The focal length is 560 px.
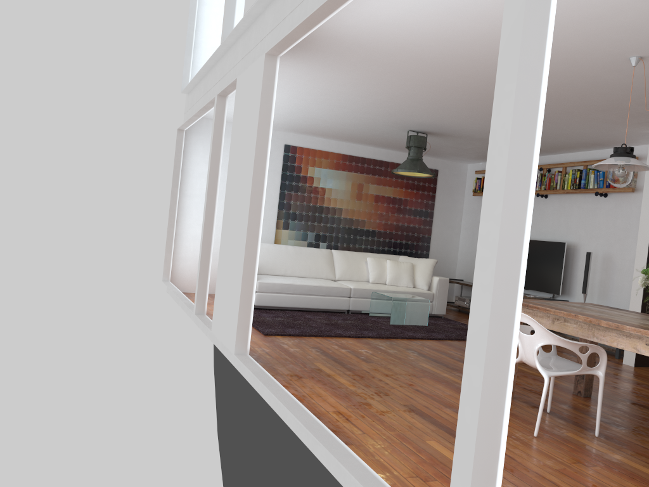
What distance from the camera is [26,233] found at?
25.8 feet

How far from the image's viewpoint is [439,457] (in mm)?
2876

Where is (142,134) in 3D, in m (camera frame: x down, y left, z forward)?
(-1.76, 2.92, 9.04)

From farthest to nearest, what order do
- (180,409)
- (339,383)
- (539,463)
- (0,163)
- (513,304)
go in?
(180,409) > (0,163) > (339,383) > (539,463) > (513,304)

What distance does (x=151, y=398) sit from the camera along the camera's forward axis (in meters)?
8.24

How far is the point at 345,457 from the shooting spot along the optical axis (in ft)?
7.62

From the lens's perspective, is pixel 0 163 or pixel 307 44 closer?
pixel 307 44

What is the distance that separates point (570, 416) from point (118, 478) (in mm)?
5835

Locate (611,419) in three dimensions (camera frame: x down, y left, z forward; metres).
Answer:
(1.22, -1.99, 3.90)

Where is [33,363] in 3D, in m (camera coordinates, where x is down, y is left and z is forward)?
(1.59, 3.84, 7.42)

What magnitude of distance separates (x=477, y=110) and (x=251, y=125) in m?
2.84

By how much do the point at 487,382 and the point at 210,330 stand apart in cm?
346

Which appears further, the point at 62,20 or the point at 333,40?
the point at 62,20

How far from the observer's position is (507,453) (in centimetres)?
304

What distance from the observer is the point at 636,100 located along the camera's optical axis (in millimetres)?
4902

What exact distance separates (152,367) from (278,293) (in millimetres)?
2799

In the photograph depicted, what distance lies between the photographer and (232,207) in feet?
14.2

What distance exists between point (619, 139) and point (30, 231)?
7.74 meters

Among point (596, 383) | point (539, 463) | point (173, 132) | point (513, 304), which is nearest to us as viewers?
point (513, 304)

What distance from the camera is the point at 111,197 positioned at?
28.9ft

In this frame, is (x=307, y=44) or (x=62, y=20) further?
(x=62, y=20)

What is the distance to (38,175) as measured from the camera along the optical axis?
26.3ft

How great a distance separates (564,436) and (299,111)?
15.7ft
